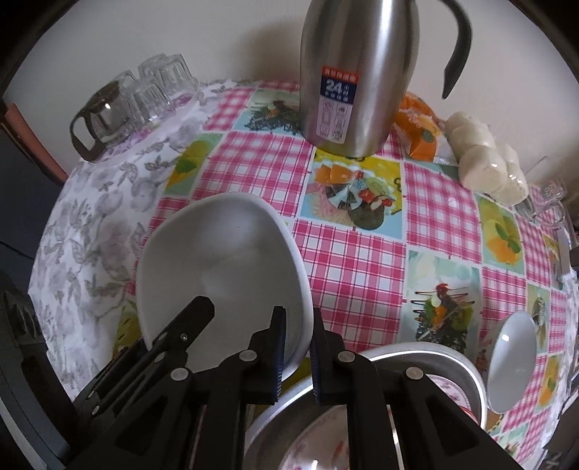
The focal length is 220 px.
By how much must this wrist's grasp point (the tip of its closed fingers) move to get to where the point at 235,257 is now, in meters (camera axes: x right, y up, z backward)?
(-0.046, 0.034, -0.038)

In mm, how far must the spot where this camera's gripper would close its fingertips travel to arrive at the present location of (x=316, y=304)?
76

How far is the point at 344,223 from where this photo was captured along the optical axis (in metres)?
0.23

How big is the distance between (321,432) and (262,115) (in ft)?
1.24

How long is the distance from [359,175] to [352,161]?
0.03 m

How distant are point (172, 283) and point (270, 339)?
0.10m

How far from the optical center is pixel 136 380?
0.07 metres

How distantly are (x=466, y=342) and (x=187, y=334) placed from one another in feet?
0.90

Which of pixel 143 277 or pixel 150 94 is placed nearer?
pixel 143 277

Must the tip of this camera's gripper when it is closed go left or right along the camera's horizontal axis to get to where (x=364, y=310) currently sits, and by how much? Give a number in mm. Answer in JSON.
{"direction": "right", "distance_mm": 66}

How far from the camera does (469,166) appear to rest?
211 millimetres

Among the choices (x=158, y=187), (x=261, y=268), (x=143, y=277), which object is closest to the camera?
(x=143, y=277)

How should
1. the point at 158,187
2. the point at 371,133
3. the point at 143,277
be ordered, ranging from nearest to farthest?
the point at 143,277, the point at 371,133, the point at 158,187

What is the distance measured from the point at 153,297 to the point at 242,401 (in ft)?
0.35

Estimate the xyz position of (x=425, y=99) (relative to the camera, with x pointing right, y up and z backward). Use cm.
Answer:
(25.4, 29.9, -29.5)

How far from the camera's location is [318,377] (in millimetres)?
72

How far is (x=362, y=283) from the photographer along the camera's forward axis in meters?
0.21

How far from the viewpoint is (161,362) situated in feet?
0.28

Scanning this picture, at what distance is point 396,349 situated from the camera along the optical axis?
0.427 feet

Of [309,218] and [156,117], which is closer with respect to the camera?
[309,218]

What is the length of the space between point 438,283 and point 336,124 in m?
0.21

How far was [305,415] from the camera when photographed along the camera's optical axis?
11.9cm

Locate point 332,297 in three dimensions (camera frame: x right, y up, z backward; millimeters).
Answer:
(36, -39, -203)

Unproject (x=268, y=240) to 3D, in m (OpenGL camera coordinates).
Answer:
(-0.017, 0.009, -0.147)

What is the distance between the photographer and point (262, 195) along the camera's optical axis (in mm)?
235

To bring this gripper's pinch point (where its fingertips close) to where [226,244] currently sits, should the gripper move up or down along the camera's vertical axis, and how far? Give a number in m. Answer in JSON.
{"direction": "up", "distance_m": 0.044}
